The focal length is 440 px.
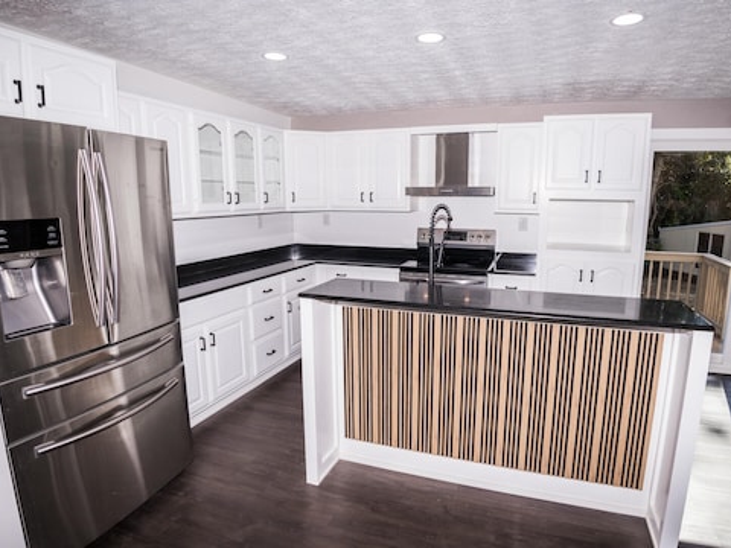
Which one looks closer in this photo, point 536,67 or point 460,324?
point 460,324

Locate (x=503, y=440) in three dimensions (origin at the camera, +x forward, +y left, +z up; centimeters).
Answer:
(240, -76, -91)

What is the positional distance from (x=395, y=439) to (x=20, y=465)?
175 centimetres

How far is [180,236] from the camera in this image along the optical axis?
147 inches

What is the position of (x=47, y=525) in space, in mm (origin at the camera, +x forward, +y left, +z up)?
(1957, 1341, -1069)

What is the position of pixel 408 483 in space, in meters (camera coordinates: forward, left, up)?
(2.54, -0.25, -1.20)

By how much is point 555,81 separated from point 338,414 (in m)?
2.78

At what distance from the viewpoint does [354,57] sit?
2699 millimetres

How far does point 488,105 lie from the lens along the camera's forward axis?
164 inches

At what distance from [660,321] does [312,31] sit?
7.13 ft

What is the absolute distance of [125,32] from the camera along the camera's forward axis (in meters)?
2.43

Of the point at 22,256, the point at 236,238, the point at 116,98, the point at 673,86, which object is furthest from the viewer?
the point at 236,238

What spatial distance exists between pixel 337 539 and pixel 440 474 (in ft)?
2.35

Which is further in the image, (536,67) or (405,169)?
(405,169)

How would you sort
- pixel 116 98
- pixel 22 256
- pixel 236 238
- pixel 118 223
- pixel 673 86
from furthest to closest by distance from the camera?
pixel 236 238 > pixel 673 86 > pixel 116 98 > pixel 118 223 > pixel 22 256

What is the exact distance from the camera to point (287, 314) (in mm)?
4193

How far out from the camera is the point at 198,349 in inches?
124

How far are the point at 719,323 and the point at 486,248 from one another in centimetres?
248

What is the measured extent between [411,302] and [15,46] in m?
2.19

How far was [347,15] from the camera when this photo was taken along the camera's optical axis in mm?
2087

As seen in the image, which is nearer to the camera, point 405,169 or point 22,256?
point 22,256

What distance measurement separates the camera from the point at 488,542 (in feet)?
6.84

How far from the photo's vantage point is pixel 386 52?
2.59 meters
